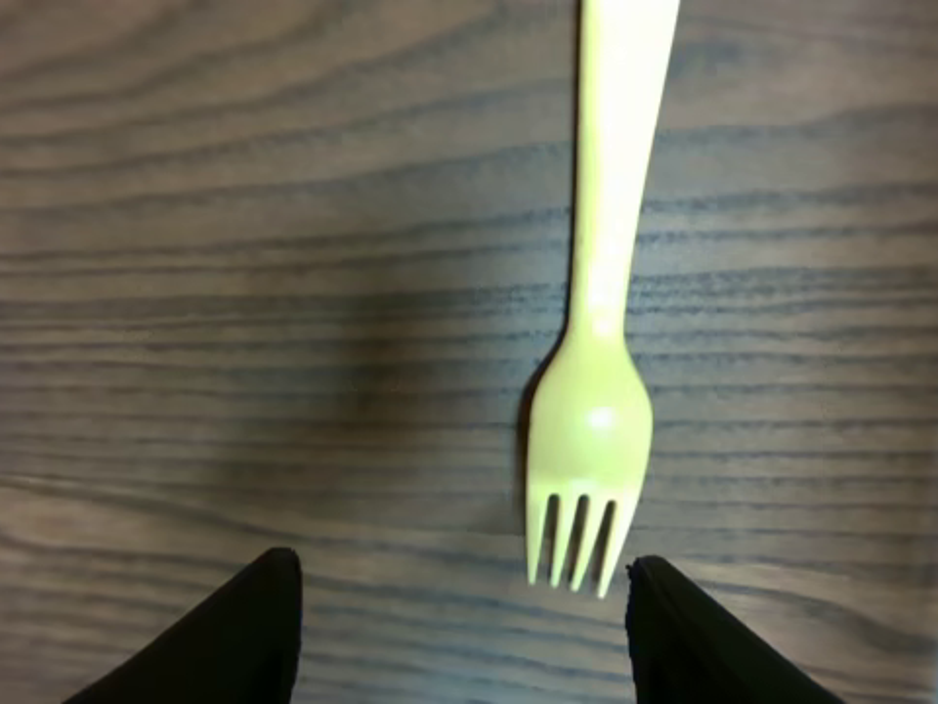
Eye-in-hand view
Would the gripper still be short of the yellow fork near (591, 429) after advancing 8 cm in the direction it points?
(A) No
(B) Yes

A

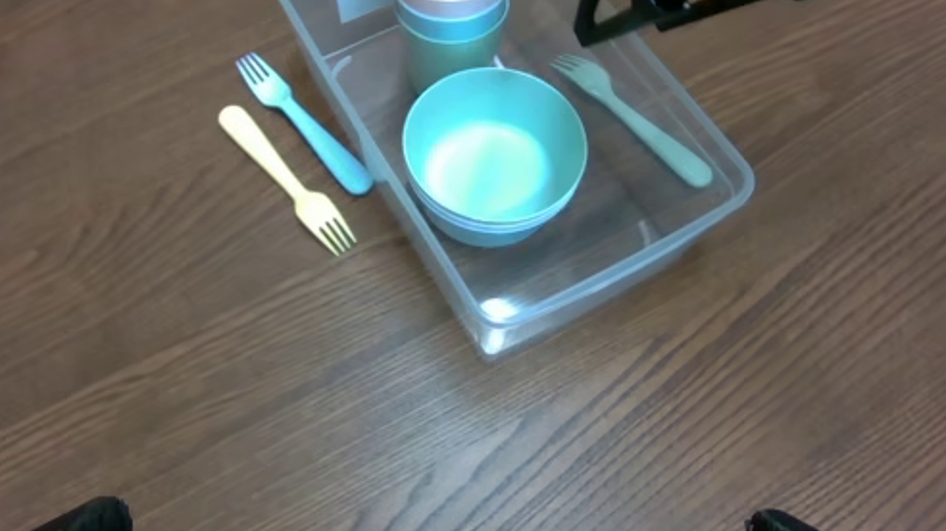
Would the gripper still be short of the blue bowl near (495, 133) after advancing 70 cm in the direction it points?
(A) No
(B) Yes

A

